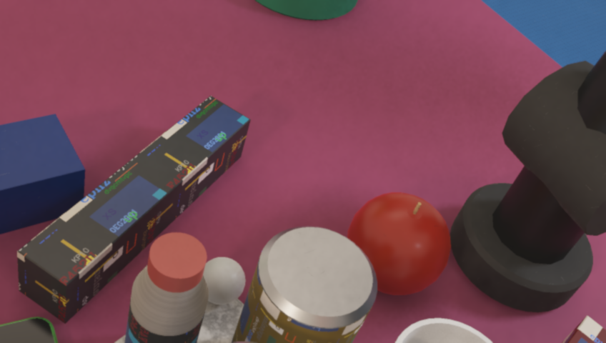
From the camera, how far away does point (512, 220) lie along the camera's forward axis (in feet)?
1.821

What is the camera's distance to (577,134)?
486 mm

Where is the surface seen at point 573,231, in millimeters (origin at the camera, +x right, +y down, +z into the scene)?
(196, 44, 536)

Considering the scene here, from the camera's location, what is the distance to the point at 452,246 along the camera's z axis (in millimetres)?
592

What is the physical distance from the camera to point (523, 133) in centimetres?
51.4

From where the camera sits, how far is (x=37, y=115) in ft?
1.935

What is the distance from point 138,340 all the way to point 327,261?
0.385ft

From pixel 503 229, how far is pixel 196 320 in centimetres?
26.5

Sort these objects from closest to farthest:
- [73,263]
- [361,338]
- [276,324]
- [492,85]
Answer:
[276,324], [73,263], [361,338], [492,85]

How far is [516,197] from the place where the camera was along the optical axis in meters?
0.549

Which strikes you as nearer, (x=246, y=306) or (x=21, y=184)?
(x=246, y=306)

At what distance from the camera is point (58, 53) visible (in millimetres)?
645

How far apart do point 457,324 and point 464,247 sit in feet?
0.519

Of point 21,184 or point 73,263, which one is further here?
point 21,184

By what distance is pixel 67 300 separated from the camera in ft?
1.494

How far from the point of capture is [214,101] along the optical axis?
58.5cm

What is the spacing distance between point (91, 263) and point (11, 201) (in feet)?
0.257

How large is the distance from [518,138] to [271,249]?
219 mm

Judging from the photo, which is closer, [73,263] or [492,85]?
[73,263]

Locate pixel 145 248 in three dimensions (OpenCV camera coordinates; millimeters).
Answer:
(-112, 55, 528)

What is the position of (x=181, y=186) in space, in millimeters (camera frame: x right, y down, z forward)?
(-86, 11, 526)

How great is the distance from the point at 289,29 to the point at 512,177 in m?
0.264

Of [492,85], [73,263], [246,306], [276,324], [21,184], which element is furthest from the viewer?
[492,85]
